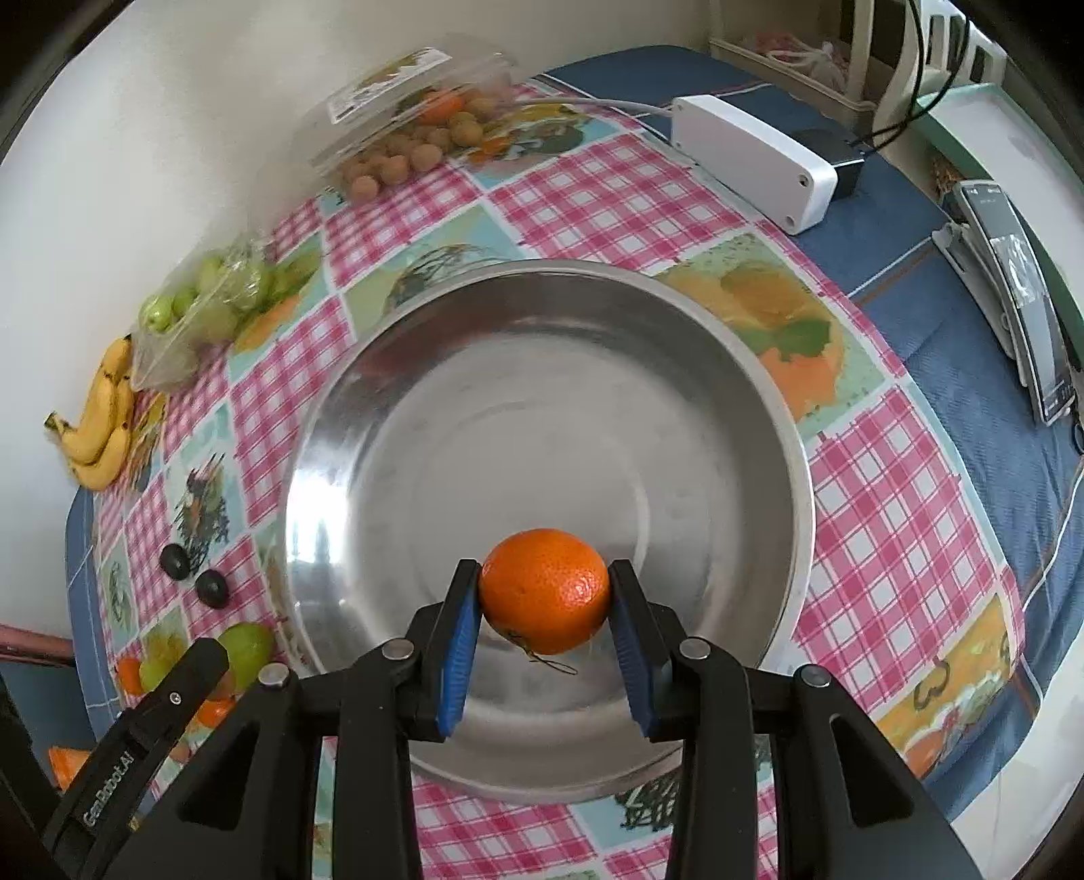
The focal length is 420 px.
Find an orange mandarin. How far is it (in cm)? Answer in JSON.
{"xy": [546, 589], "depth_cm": 9.9}
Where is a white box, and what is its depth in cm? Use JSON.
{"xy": [753, 160], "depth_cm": 17.1}
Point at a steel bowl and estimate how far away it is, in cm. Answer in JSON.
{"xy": [543, 380], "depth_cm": 19.8}
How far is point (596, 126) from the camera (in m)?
0.24
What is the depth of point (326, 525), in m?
0.19
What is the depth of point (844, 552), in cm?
14.3
